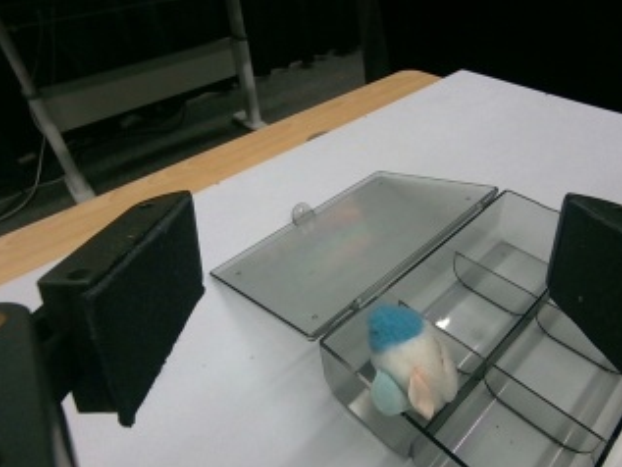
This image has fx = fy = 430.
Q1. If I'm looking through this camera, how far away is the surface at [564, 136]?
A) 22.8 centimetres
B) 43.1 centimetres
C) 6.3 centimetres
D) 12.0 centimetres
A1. B

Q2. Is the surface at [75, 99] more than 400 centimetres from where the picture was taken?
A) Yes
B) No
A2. B

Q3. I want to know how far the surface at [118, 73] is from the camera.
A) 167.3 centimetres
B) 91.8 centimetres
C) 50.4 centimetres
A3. A

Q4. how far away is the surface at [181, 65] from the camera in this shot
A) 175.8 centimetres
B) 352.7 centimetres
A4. A

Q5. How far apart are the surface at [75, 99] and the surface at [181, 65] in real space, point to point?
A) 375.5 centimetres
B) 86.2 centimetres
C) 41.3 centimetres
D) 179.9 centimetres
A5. C

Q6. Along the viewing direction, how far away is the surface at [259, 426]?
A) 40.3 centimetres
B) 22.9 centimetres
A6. B

